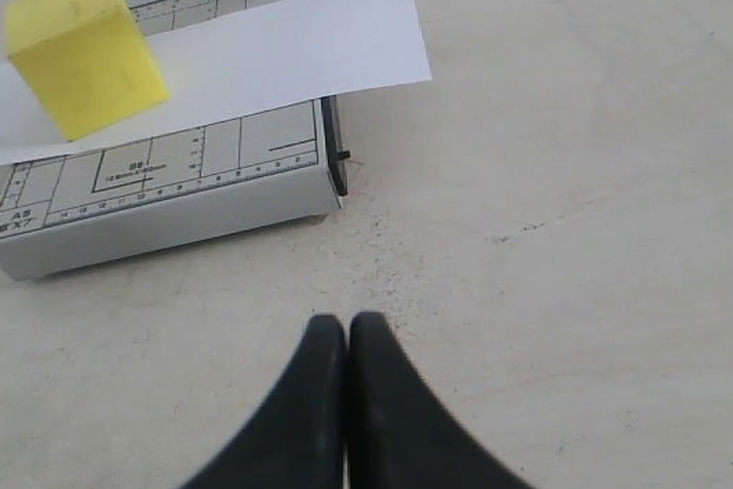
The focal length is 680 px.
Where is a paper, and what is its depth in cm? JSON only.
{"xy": [346, 36], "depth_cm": 38.7}
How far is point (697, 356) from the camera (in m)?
0.257
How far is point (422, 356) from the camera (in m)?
0.283
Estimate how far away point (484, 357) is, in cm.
27.6
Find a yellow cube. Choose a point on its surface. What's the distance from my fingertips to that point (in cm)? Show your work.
Where the fingertips would meet: pixel (346, 360), depth ≈ 12.0 cm
Yellow cube: pixel (77, 44), depth ≈ 35.1 cm
Ahead = object depth - fingertip depth = 35.1 - 12.0 = 23.1 cm
Right of the fingertips ≈ -13.9 cm
Down from the fingertips ≈ -10.1 cm
Straight-line distance = √(ahead² + right² + down²) = √(23.1² + (-13.9)² + (-10.1)²) = 28.8 cm
